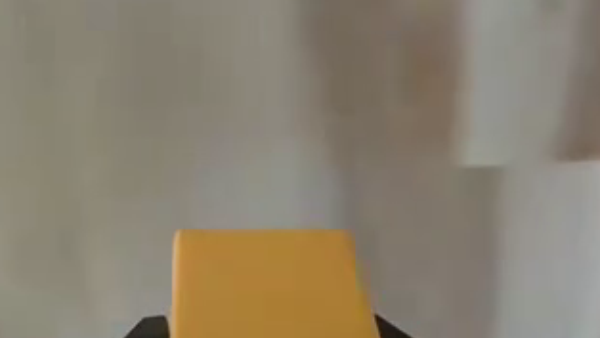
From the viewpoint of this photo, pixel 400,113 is 173 mm away.
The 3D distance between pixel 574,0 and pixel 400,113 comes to 48 mm.
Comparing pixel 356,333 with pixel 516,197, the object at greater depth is pixel 516,197.
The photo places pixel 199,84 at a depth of 169 mm.
